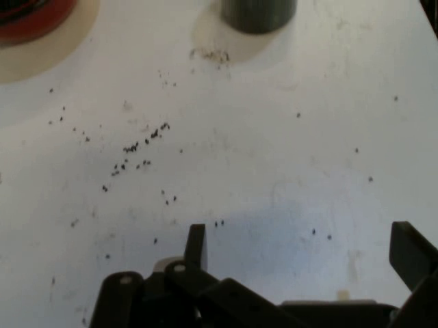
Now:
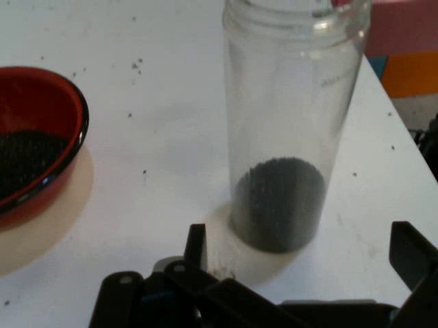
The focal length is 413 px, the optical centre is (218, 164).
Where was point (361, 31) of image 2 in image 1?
out of view
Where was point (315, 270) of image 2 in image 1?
[293, 43]
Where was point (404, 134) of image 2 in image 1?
out of view
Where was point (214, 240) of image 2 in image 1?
[209, 31]
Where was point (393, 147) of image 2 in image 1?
out of view
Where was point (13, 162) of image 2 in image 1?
out of view
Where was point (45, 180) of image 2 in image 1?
out of view
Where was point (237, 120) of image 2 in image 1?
out of view
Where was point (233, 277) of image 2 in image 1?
[226, 56]
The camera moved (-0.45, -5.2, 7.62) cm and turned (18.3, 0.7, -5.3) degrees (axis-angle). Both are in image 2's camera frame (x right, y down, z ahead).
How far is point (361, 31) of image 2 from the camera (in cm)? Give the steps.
In image 1: out of view, so can't triangulate
Estimated depth ≈ 16.6 cm
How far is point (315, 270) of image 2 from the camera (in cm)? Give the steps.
In image 1: (293, 43)
Lens distortion: small
With the camera's turn undone = (293, 43) rotated by (-18.3, -0.7, 5.3) degrees = (290, 185)
Parallax in y = 185 − 270 = -85 px
Pixels from centre = 185 − 164 = 21 px
Depth = (focal length × move down − pixels from centre × move ahead) ÷ parallax = (413 × (-5.2) − 21 × 7.62) ÷ (-85) = (-2147.6 − 160.02) ÷ (-85) = -2307.62 ÷ (-85) = 27.1 cm
